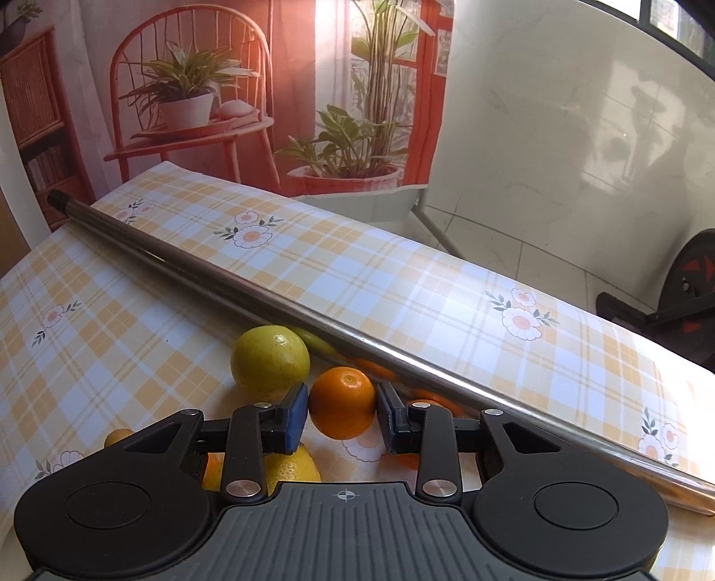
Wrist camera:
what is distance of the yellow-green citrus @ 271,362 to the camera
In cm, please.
Approx. 18.4 cm.
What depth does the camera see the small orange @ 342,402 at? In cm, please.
Approx. 13.3 cm.
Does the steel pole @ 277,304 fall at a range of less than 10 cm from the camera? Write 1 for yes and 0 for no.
0
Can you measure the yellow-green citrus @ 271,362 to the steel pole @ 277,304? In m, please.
Approx. 0.056 m.
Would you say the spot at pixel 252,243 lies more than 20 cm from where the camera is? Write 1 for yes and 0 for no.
1
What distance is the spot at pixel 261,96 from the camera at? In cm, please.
Approx. 69.3 cm.
